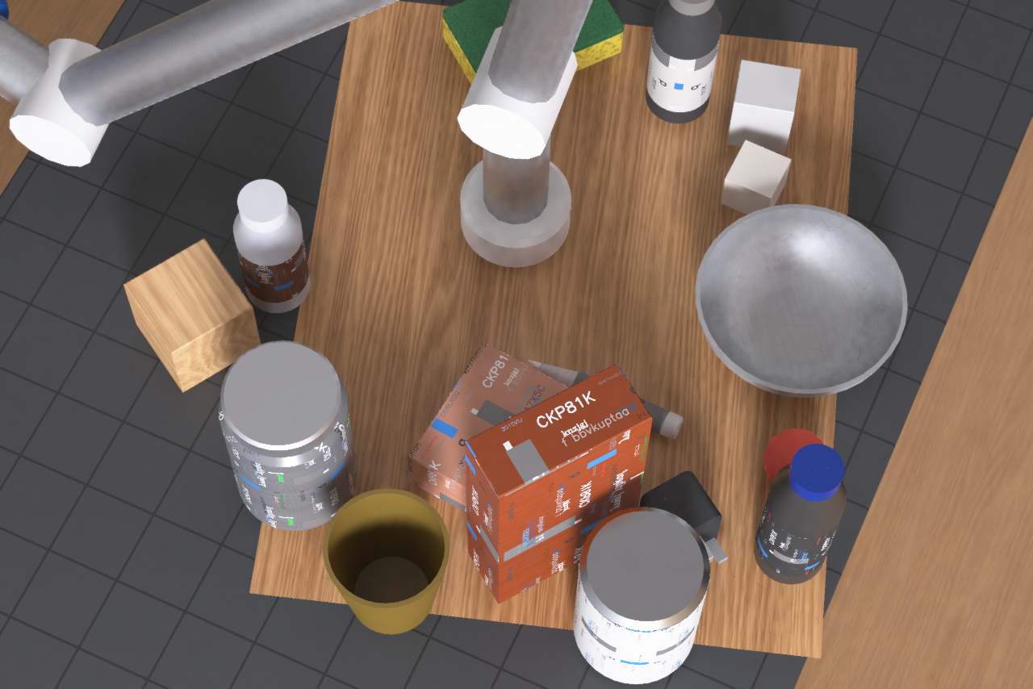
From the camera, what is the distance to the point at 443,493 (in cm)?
138.9

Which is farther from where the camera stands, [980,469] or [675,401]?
[980,469]

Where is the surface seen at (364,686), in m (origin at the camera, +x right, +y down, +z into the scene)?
(-0.091, 0.205, 1.349)

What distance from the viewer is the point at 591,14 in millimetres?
1519

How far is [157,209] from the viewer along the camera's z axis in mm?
1488

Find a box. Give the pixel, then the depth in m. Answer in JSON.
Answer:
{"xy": [553, 479], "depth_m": 1.233}

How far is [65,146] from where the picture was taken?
1.405m

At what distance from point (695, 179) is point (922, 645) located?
997 mm

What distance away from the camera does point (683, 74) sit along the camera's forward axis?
146.4 cm

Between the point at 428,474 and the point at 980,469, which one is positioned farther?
the point at 980,469

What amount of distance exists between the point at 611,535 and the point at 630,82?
1.267ft

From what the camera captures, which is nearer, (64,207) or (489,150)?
(489,150)

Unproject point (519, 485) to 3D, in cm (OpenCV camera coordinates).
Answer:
(0.2, 7.6, 121.5)

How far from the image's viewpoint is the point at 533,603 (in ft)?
4.503

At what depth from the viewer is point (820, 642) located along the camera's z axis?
1364 millimetres

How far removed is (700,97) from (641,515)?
1.126 feet

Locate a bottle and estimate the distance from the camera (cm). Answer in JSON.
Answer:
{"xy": [801, 515], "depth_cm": 128.8}

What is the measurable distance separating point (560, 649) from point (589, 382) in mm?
202

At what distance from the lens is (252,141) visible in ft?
4.956
